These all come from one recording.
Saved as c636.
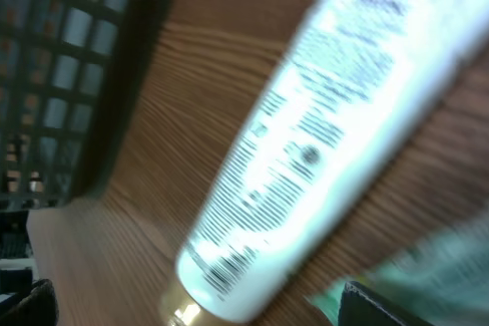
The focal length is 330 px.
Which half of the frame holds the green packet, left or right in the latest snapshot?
right
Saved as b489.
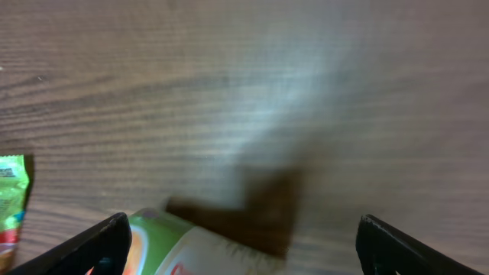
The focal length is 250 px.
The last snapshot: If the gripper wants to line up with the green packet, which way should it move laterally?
left
